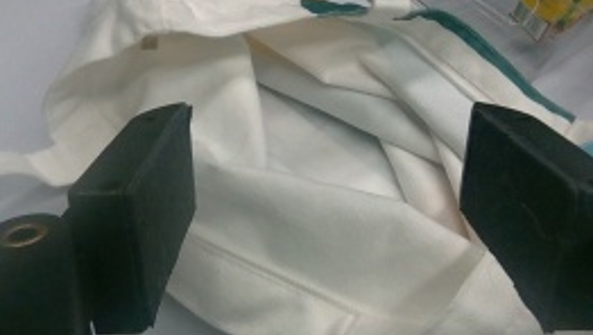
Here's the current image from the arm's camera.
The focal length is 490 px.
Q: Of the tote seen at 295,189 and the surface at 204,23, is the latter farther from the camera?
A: yes
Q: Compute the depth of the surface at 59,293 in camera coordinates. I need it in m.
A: 0.061 m
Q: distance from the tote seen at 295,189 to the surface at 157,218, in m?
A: 0.106 m
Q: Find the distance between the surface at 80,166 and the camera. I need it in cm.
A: 24.7 cm
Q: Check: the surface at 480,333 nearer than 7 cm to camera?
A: no
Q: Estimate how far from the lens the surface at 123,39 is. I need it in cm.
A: 22.5 cm
